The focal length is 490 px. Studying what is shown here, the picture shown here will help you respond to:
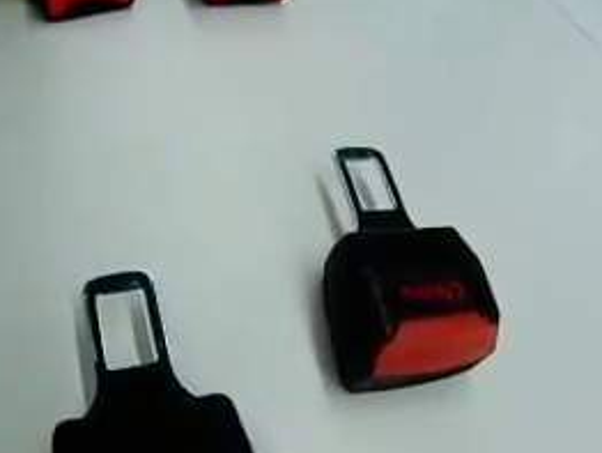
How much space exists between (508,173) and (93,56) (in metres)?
0.221

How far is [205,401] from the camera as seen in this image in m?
0.120

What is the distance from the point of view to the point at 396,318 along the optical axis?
138 millimetres

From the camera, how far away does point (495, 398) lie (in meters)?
0.166

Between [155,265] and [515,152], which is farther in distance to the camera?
[515,152]

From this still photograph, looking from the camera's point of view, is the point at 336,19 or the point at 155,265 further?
the point at 336,19

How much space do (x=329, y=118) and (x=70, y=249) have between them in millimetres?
132

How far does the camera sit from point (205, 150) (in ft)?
0.638

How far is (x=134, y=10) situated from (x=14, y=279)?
179mm

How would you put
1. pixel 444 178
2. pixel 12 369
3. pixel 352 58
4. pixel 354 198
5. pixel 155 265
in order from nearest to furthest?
pixel 12 369, pixel 155 265, pixel 354 198, pixel 444 178, pixel 352 58

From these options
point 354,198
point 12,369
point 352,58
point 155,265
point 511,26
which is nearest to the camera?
point 12,369

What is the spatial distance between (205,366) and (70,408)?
0.142 ft

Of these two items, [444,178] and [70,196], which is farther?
[444,178]

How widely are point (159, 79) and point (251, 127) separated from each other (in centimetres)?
5.1

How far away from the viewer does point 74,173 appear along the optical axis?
6.76 inches

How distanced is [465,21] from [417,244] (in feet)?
0.874

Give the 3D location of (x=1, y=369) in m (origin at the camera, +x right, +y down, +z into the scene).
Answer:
(-0.089, 0.043, 0.122)

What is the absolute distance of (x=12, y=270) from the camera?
0.142m

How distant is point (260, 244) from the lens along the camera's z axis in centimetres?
17.5

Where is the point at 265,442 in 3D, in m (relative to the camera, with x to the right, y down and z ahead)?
(-0.008, 0.063, 0.135)

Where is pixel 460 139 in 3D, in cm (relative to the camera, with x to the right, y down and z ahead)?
(8.7, -4.6, 24.8)

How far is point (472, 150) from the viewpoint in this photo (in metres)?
0.245

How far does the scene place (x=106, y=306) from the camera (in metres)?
0.143
